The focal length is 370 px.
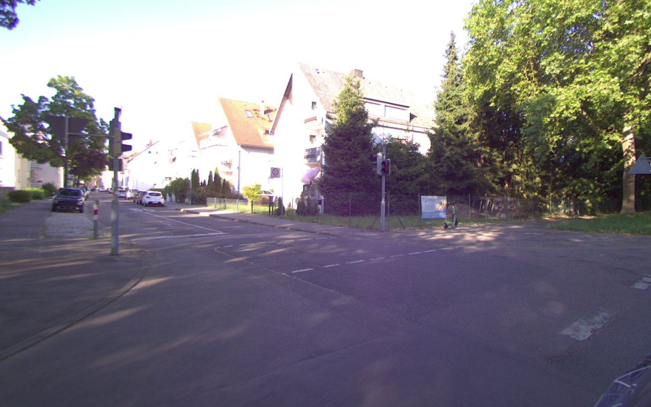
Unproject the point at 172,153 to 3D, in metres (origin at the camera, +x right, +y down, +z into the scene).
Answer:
(-30.66, -9.69, 74.55)

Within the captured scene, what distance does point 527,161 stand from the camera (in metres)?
30.5

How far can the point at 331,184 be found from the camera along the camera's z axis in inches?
936

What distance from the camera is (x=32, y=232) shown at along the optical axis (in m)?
12.5

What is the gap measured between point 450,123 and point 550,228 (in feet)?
42.4

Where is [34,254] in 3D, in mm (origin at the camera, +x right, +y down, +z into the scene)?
(-6600, 1102, 8469)

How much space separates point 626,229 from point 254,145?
3642 centimetres

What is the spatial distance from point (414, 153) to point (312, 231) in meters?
15.0

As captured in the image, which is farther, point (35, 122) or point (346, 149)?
point (35, 122)

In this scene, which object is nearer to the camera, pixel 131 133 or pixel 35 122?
pixel 131 133

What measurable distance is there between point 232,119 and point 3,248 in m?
38.1

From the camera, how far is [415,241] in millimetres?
12006

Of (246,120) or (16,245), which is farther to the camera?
(246,120)

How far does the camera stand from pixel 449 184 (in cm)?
2793

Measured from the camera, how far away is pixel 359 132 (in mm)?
24677

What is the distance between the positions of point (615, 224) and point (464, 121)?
16.3m

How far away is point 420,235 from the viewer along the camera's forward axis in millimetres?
13088

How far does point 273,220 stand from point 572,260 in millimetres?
14073

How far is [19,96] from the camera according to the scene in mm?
28646

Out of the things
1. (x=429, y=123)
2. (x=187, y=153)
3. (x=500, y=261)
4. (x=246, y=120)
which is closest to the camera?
(x=500, y=261)

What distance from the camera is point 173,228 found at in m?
15.3

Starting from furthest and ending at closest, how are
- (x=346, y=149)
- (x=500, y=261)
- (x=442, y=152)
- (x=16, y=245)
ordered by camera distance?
(x=442, y=152)
(x=346, y=149)
(x=16, y=245)
(x=500, y=261)

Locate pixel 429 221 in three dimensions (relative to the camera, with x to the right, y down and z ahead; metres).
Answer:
(5.52, 0.93, 19.55)
